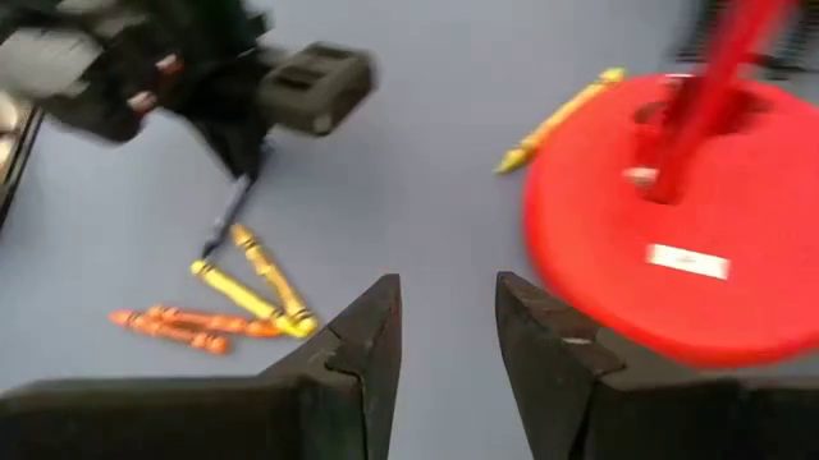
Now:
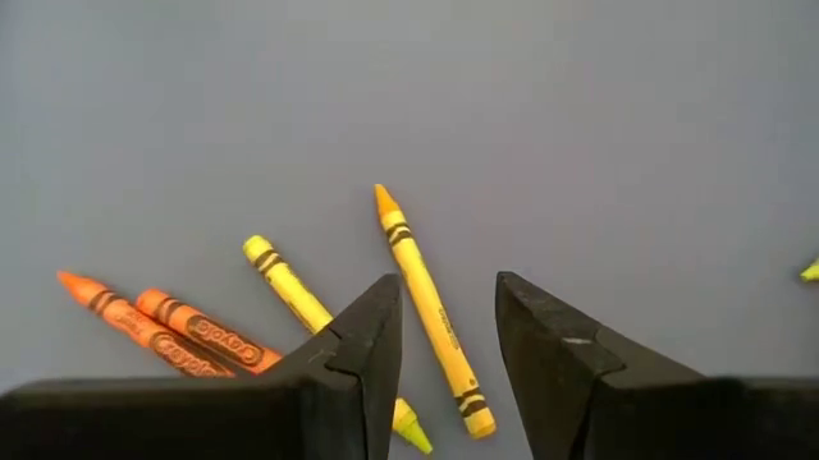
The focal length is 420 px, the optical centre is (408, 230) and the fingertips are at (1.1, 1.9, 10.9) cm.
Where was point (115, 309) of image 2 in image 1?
[138, 323]
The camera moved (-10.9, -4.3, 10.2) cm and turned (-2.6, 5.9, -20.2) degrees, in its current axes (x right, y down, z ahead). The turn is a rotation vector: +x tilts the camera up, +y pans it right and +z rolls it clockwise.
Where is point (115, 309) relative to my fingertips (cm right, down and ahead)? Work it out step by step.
Match in image 1: (138, 323)
Lens distortion: small
Corrected for the turn = (138, 323) rotated by (2.6, -5.9, 20.2) degrees = (60, 196)
Shift in y = 196 - 309 = -113 px
Pixels from centre = 196 - 230 = -34 px
Depth = (focal length × move down - pixels from centre × move ahead) / shift = (420 × (-4.3) - (-34) × 10.2) / (-113) = (-1806 - (-346.8)) / (-113) = -1459.2 / (-113) = 12.9 cm
Right of the camera = (x - centre x) × depth / focal length = (115 - 408) × 12.9 / 420 = -9.0 cm
Down from the camera = (y - centre y) × depth / focal length = (309 - 230) × 12.9 / 420 = 2.4 cm
Offset = (right, down, depth) - fingertips = (-9.0, 2.4, 12.9) - (1.1, 1.9, 10.9) = (-10.1, 0.5, 2.0) cm
If I closed now, would that point be between the fingertips? no
